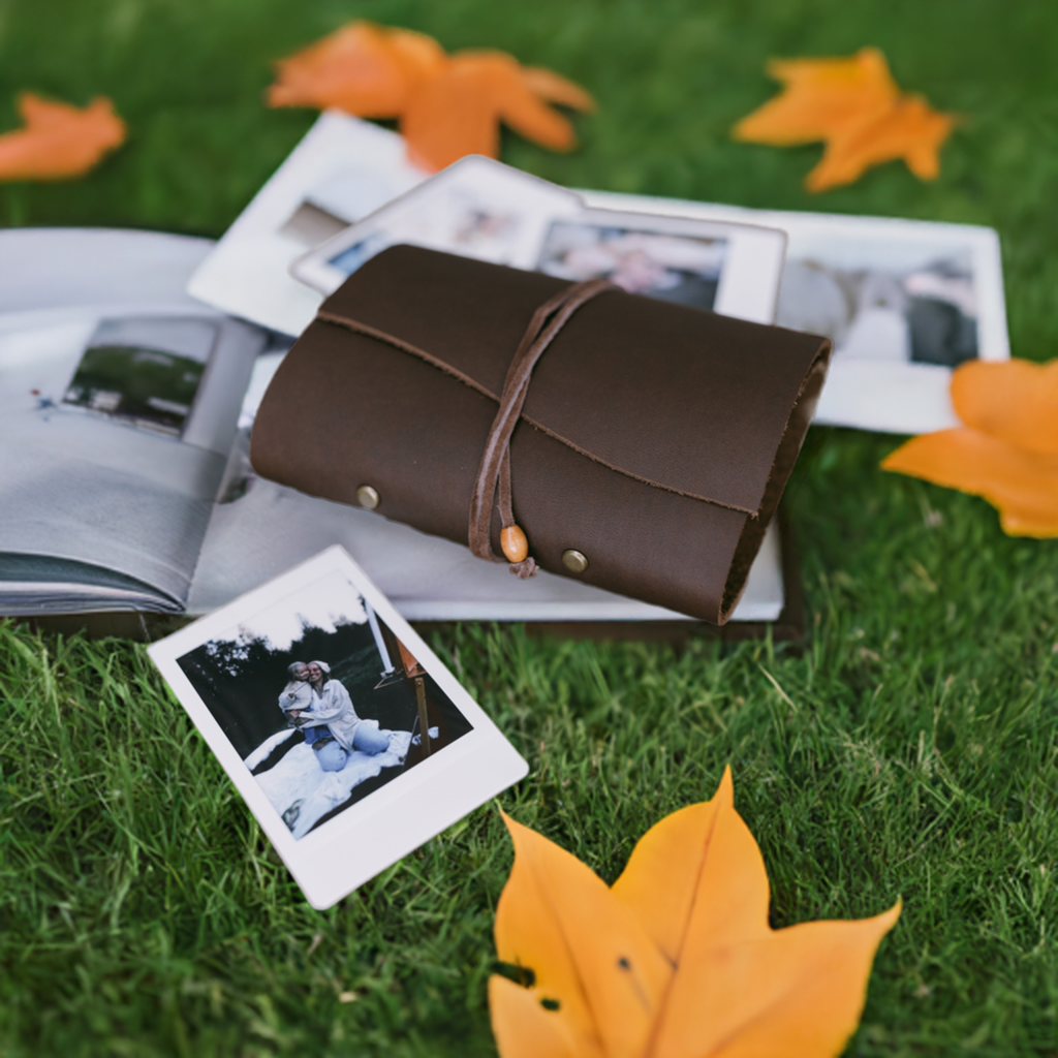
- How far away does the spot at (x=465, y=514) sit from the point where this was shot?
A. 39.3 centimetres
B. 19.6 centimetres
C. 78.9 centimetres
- A. 39.3 centimetres
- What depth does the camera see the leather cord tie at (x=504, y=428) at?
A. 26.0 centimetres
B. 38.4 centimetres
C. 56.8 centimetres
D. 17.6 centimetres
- B. 38.4 centimetres
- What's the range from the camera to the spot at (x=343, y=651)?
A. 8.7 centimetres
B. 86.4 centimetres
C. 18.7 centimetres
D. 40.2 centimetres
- D. 40.2 centimetres
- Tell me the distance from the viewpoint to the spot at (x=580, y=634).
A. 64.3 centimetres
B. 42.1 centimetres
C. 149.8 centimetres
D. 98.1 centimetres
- B. 42.1 centimetres
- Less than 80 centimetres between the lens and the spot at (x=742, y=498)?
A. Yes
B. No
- A. Yes
